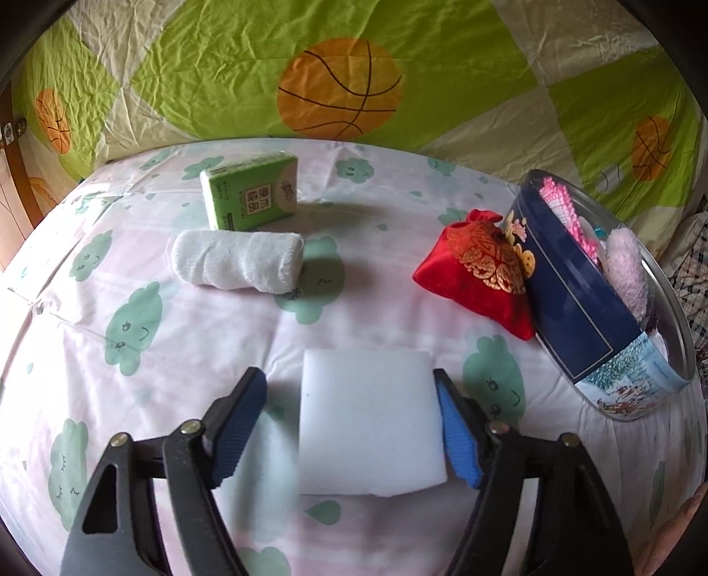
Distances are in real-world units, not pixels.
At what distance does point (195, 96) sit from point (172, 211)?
18.9cm

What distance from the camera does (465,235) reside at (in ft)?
0.514

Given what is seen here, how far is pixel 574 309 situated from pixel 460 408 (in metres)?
0.111

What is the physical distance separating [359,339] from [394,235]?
0.100 metres

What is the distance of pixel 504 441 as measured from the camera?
0.064 metres

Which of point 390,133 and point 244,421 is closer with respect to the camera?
point 244,421

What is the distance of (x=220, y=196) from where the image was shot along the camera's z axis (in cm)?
15.3

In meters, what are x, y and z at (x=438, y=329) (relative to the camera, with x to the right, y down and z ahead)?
(0.054, 0.016, 0.152)

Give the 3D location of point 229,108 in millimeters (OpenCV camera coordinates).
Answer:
(-150, -251, 260)

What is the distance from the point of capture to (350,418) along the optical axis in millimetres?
90

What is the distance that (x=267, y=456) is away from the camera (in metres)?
0.101

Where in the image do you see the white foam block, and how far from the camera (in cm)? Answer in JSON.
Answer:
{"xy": [367, 421], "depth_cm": 9.0}

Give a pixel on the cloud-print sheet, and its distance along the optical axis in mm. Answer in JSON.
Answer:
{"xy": [133, 355], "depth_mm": 119}

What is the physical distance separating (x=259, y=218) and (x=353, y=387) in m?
0.146

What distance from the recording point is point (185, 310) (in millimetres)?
142

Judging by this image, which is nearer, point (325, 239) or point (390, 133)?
point (325, 239)

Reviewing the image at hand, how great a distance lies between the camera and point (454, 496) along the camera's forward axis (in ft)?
0.306

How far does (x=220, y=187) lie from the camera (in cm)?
15.0

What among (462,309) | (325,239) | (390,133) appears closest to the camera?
(462,309)
